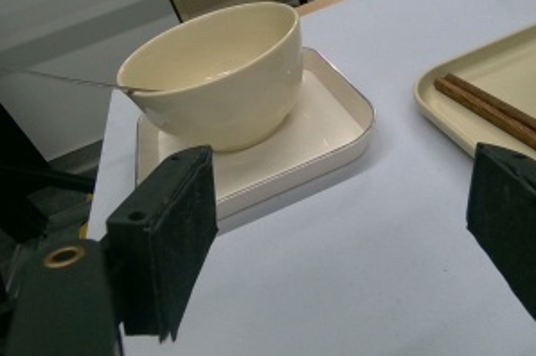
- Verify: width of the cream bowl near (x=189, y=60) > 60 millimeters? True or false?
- true
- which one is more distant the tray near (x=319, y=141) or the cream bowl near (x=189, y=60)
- the cream bowl
